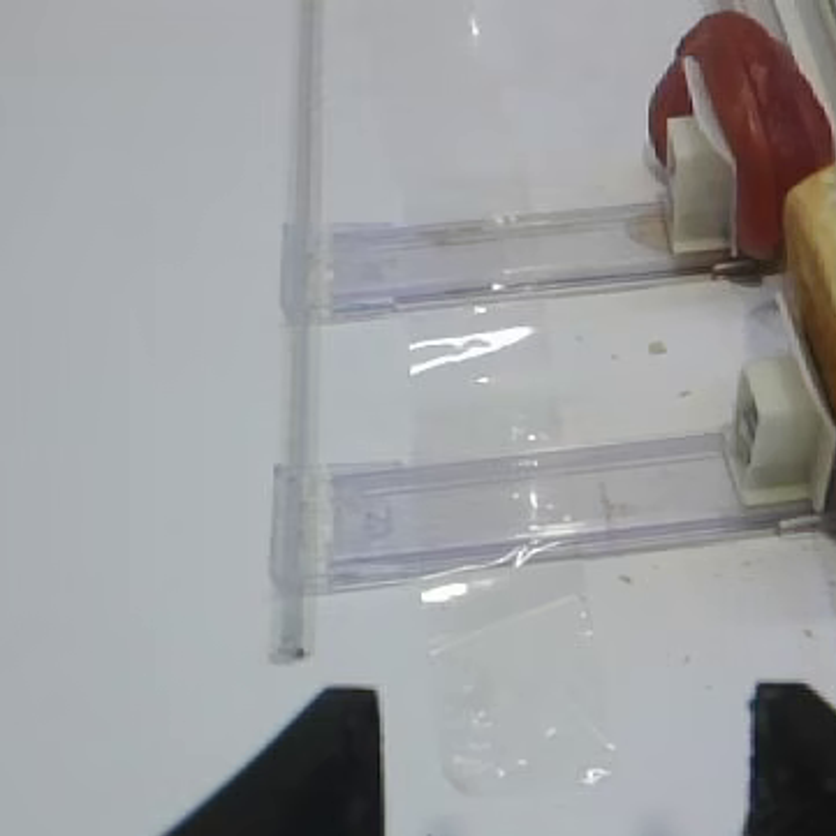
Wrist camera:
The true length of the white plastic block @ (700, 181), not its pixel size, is 4.1 cm.
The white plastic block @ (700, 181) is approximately 2.0 cm in width.
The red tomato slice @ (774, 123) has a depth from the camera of 33.4 cm.
